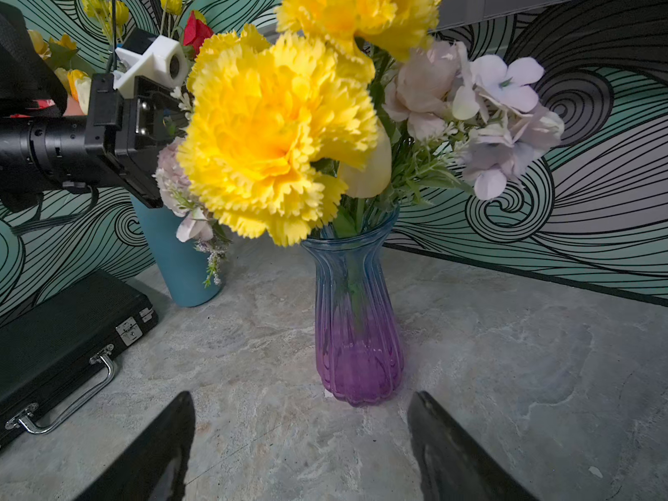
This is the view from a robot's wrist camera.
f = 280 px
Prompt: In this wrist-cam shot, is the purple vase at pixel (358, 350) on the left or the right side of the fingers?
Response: Right.

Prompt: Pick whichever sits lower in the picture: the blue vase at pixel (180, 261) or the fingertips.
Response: The fingertips.

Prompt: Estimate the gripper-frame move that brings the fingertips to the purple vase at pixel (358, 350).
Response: Right by 62 mm; down by 131 mm; forward by 155 mm.

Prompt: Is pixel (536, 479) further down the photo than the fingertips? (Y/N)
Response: Y.

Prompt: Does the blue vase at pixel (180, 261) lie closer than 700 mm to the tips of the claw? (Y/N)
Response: Y.

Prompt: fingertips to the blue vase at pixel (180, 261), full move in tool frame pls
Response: Left by 209 mm; down by 152 mm; forward by 366 mm.

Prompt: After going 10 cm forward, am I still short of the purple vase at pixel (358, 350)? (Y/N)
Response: Y.

